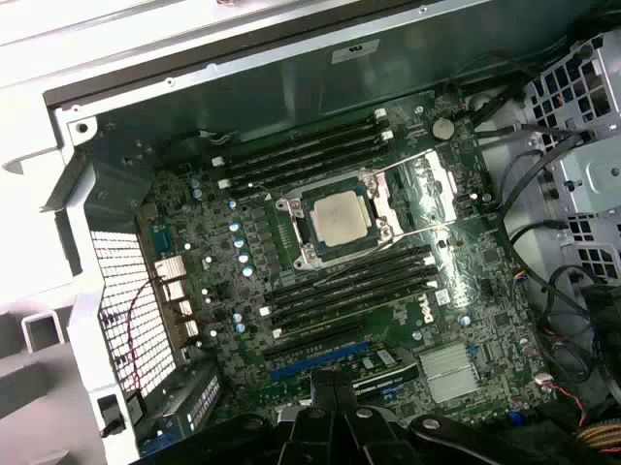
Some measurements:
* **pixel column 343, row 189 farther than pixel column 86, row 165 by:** 0.136 m
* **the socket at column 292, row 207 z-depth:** 0.358 m
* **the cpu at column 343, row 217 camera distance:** 0.356 m
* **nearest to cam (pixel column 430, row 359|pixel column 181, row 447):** pixel column 181, row 447
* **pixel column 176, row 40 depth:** 0.219 m
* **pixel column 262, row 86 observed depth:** 0.245 m
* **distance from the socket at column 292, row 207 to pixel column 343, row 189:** 0.050 m
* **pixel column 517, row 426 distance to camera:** 0.355 m
